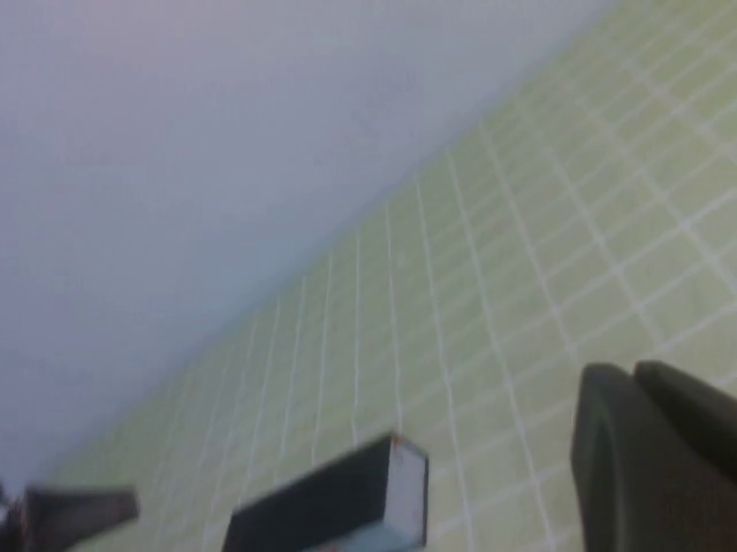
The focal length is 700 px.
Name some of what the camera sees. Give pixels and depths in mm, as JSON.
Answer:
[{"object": "case", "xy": [333, 495], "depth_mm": 439}]

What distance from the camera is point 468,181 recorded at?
72.4cm

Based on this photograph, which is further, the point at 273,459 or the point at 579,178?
the point at 273,459

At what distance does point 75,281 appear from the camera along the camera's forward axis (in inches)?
36.33

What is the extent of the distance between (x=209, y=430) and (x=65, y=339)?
1.036 feet

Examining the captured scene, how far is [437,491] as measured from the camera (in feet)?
1.520

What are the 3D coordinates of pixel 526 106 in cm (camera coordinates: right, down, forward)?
(16.7, -19.2, 73.1)

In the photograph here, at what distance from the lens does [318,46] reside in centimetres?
71.7

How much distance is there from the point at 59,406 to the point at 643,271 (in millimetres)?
943

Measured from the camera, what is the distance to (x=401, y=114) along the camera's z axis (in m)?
0.774

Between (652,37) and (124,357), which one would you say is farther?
(124,357)

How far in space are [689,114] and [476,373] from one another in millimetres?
248

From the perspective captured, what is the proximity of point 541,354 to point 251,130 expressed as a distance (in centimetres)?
45.0

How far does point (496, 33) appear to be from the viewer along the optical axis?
71.8 cm

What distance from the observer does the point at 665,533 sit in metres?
0.067

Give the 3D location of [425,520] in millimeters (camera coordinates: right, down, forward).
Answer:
(38, 149, 454)

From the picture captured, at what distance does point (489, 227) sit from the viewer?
63.1 cm

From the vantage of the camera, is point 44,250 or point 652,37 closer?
point 652,37
